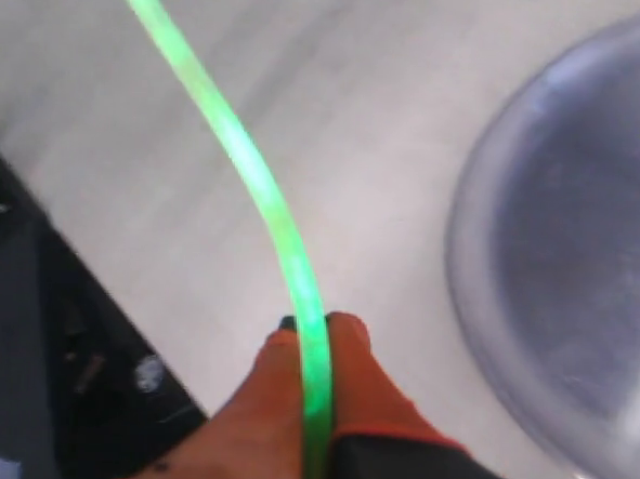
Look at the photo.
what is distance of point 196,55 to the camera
451 mm.
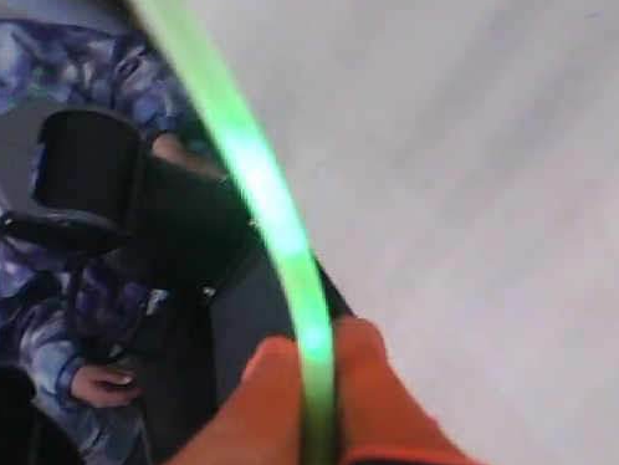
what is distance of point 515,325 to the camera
319 mm.
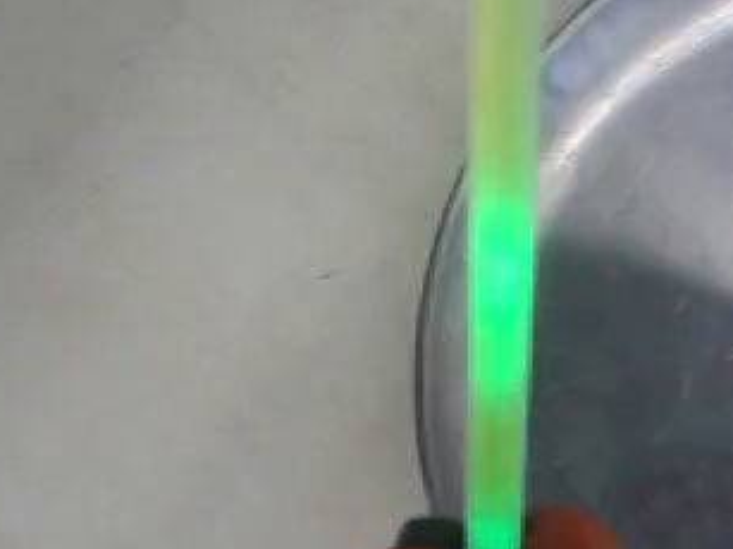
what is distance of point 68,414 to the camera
364 mm.
